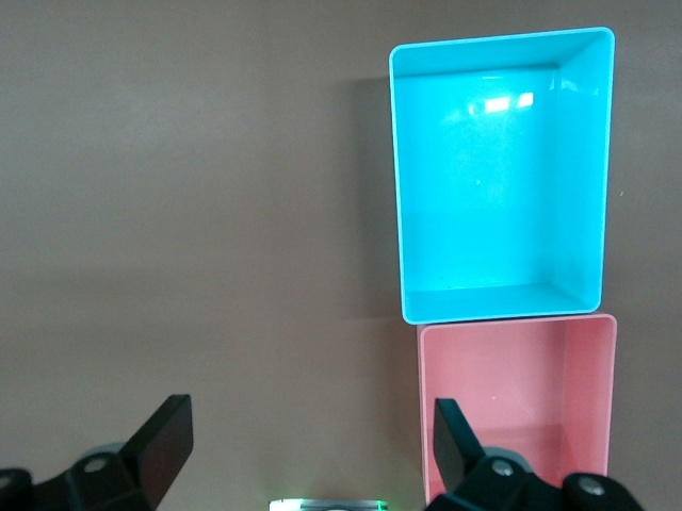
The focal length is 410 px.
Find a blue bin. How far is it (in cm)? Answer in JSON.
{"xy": [503, 117], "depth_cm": 54.7}
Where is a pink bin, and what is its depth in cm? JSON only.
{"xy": [529, 382], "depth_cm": 61.7}
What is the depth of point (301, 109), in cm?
55.2
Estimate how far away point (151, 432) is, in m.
0.122
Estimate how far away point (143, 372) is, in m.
0.634
